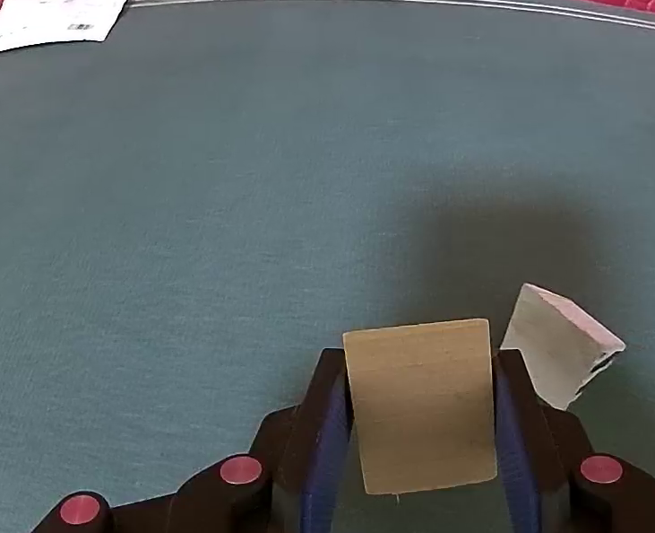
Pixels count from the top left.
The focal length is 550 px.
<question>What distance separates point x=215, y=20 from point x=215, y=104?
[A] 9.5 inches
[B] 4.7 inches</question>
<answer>B</answer>
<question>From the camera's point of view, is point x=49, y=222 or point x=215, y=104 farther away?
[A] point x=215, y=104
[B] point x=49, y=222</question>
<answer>A</answer>
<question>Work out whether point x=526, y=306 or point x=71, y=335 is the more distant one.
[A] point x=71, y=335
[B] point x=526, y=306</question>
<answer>A</answer>
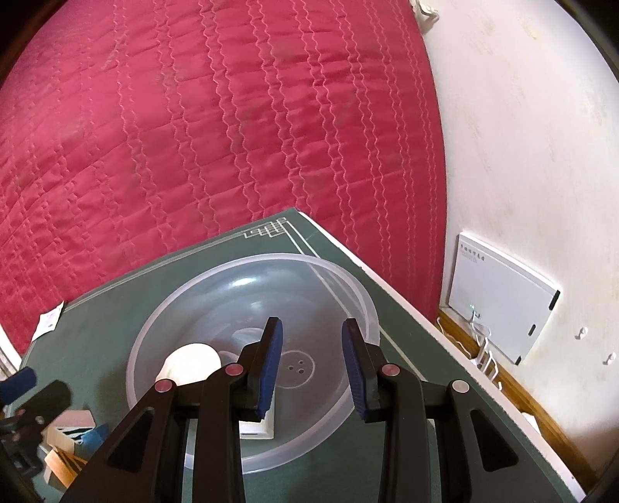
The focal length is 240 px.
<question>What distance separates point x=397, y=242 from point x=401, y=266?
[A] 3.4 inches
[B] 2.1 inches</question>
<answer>A</answer>
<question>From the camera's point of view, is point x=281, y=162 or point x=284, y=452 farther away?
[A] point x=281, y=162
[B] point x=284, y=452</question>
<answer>A</answer>
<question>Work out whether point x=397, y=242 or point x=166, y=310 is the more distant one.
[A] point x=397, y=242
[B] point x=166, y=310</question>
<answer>A</answer>
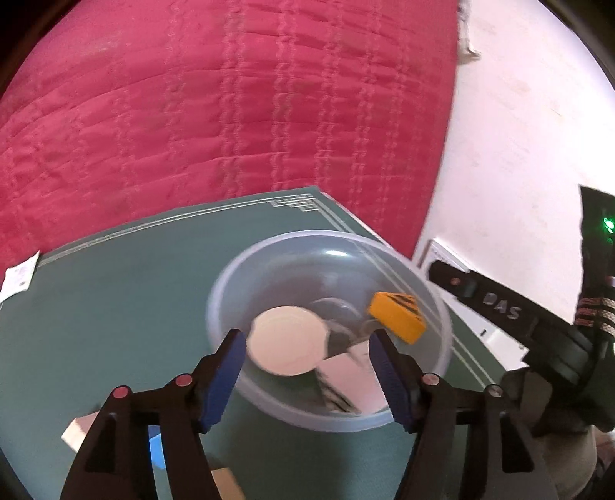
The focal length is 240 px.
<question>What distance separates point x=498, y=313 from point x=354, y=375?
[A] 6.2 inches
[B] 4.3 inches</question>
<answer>B</answer>
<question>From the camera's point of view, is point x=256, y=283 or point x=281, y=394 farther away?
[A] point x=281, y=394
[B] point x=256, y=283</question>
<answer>B</answer>
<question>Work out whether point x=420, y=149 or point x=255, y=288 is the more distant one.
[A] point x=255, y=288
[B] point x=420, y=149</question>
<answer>B</answer>
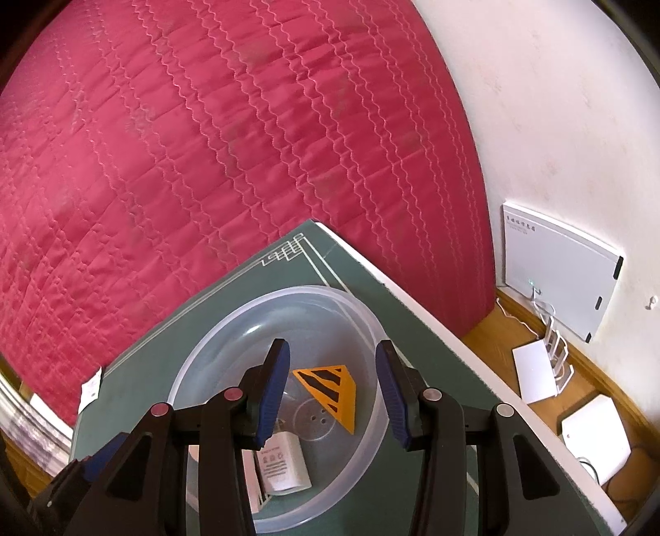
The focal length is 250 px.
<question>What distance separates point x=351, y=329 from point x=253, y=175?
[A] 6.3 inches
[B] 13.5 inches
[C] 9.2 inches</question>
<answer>B</answer>
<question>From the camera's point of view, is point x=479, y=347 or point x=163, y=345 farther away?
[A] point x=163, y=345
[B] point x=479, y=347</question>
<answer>B</answer>
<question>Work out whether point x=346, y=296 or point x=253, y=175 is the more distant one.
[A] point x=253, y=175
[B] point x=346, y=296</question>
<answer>A</answer>
